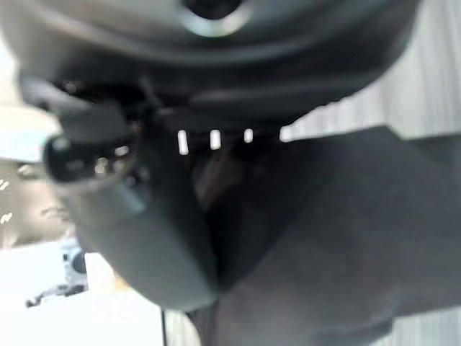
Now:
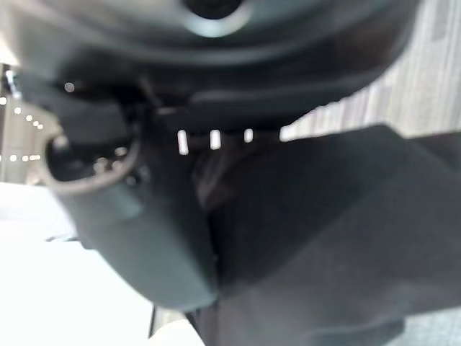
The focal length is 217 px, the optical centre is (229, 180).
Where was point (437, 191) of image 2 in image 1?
[309, 251]
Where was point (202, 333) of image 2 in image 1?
on the gripper
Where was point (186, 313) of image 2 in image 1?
on the gripper
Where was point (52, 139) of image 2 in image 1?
on the gripper
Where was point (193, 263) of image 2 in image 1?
on the gripper
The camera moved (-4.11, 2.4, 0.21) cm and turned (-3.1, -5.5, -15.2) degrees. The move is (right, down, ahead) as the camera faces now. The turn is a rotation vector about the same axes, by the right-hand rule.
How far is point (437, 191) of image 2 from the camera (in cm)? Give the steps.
Match in image 1: (309, 251)
Lens distortion: small
Corrected for the turn = (309, 251) rotated by (3.1, 5.5, 15.2) degrees = (311, 262)
Parallax in x = 311 - 437 = -126 px
Pixels from centre = 311 - 229 = 82 px
Depth = (focal length * move right - pixels from centre * move ahead) / parallax = (217 * (-4.11) - 82 * 0.21) / (-126) = (-891.87 - 17.22) / (-126) = -909.09 / (-126) = 7.2 cm
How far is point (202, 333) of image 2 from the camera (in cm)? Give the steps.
Match in image 1: it moves with the camera, so can't triangulate
Depth by eye ≈ 9.0 cm
